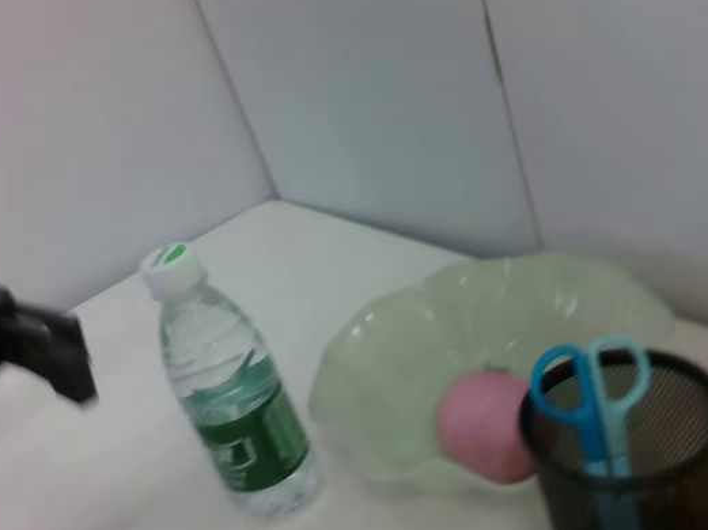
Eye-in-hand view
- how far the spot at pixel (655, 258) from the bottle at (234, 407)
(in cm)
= 30.3
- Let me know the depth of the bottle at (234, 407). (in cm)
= 45.6
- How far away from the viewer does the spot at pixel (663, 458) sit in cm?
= 39.0
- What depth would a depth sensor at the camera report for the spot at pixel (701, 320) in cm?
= 55.5
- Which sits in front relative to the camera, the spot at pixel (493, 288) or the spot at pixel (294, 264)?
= spot at pixel (493, 288)
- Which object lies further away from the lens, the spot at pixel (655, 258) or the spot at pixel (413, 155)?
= spot at pixel (413, 155)
